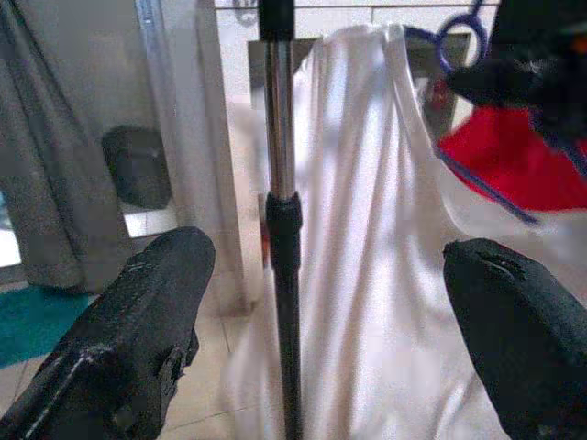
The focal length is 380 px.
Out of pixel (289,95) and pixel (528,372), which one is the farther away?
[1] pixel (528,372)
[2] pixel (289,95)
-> 2
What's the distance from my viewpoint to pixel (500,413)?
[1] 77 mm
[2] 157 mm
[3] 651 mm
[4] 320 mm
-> 1
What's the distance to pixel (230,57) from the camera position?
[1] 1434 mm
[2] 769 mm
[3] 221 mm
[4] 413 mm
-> 2
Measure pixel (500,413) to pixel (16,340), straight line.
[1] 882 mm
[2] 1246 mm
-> 2
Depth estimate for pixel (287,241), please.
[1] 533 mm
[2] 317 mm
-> 2
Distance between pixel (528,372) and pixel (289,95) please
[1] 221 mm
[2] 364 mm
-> 1
